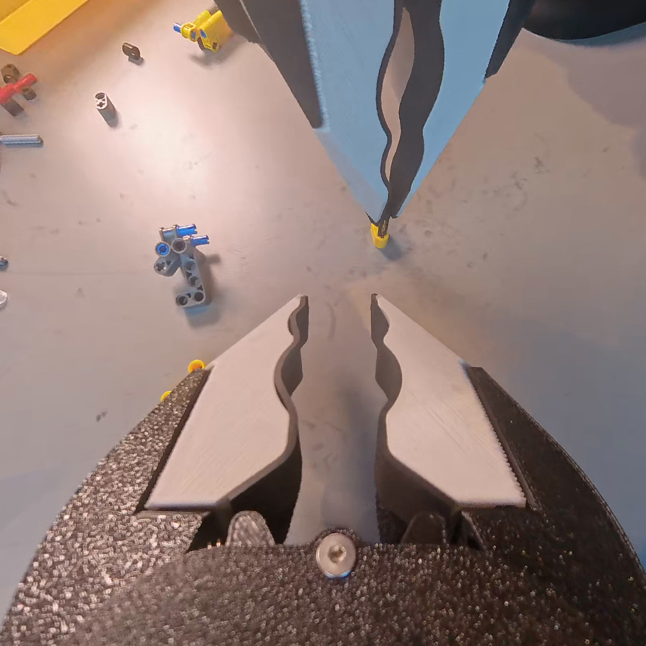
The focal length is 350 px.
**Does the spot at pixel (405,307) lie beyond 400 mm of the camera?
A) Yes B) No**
B

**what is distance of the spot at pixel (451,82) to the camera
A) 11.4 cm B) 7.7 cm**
A

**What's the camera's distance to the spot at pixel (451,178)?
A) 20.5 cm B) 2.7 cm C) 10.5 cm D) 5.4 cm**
A

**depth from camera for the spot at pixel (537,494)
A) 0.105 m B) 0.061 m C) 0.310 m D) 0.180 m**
B

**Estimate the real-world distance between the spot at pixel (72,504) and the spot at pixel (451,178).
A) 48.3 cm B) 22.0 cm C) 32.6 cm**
B

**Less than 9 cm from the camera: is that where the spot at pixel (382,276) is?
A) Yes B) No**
B

